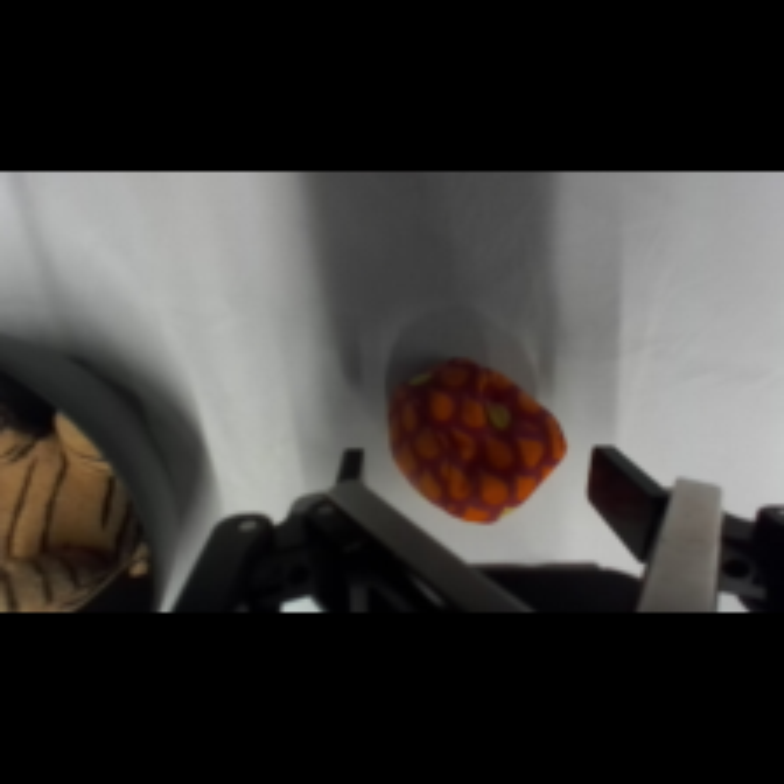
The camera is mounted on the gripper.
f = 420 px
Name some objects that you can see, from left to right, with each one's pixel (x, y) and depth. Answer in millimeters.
1. tiger plush toy: [71, 526], 171 mm
2. gray round bin: [92, 404], 155 mm
3. orange patterned beanbag: [474, 442], 162 mm

